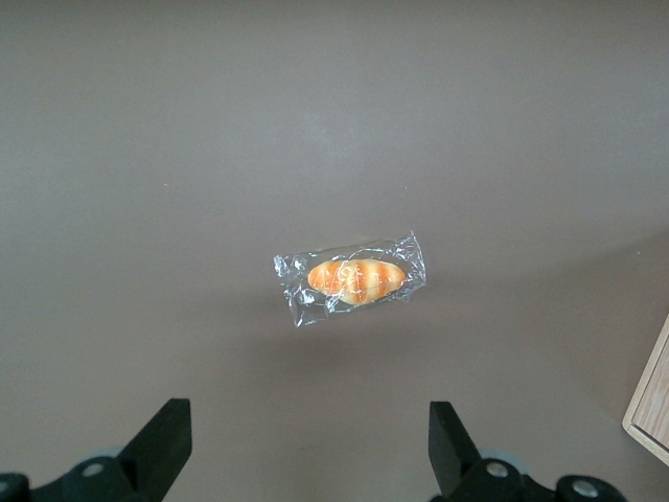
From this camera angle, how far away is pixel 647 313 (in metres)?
0.592

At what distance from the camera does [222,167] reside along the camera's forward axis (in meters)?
0.549

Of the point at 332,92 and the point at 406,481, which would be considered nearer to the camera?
the point at 332,92

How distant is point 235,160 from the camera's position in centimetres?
54.8

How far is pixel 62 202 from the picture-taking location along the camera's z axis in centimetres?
54.9

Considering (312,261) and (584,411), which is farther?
(584,411)

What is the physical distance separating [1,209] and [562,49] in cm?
78.7

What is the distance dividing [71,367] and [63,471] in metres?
0.159

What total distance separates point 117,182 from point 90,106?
0.104 metres

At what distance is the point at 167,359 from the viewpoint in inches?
22.83

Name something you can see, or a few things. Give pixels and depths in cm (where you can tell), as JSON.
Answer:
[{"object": "box", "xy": [654, 413]}, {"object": "wrapped bread roll", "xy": [353, 279], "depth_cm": 53.8}]

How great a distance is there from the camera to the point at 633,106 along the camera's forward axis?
549 millimetres

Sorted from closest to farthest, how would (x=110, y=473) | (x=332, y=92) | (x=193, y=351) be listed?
1. (x=110, y=473)
2. (x=332, y=92)
3. (x=193, y=351)

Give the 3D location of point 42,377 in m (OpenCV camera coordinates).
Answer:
(-0.425, 0.173, 0.580)

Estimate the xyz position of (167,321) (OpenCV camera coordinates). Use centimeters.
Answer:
(-24.1, 9.2, 57.3)

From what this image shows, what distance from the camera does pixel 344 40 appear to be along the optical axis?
0.529m

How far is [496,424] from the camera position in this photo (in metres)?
0.609

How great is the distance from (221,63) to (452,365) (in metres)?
0.529
